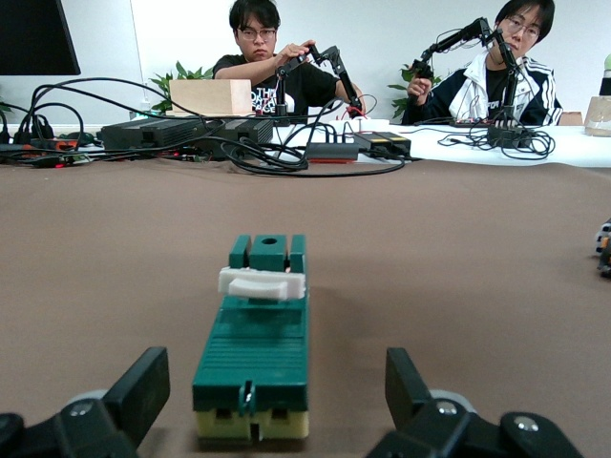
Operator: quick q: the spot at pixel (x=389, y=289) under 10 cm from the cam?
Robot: No.
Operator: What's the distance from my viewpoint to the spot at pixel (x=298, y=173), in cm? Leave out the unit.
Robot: 57
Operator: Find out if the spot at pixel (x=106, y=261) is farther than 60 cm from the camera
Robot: No.
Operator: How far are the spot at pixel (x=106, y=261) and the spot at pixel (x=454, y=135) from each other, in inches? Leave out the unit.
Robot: 36
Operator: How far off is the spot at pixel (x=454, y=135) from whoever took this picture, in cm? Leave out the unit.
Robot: 98
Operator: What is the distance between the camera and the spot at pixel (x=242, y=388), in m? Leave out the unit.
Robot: 0.13
